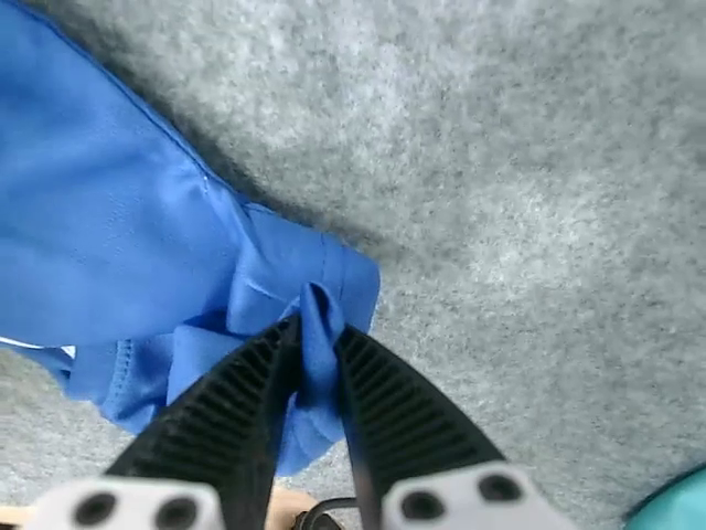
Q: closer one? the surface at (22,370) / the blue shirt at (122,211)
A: The blue shirt at (122,211) is nearer.
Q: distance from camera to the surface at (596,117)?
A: Its depth is about 0.131 metres.
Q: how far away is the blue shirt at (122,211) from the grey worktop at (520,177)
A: Best guess: 0.115 metres.
